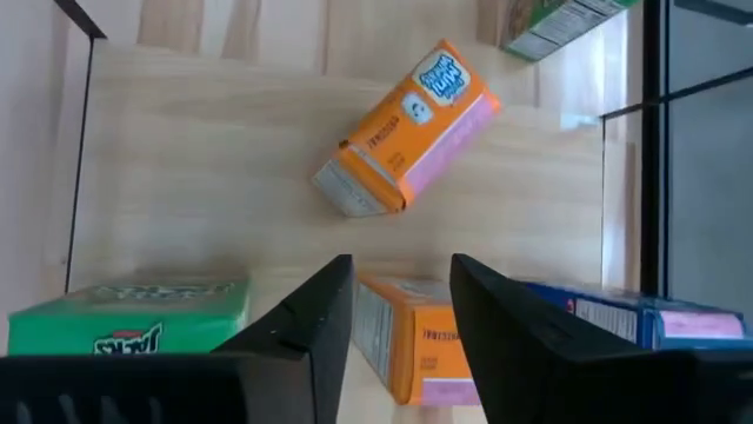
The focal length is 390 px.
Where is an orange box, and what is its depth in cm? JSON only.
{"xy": [414, 131], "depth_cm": 16.2}
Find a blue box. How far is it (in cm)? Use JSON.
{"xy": [660, 323], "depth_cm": 19.9}
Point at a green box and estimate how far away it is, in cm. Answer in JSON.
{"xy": [171, 316], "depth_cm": 14.2}
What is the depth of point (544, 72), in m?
0.39
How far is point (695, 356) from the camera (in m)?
0.04
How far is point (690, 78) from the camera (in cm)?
155.1
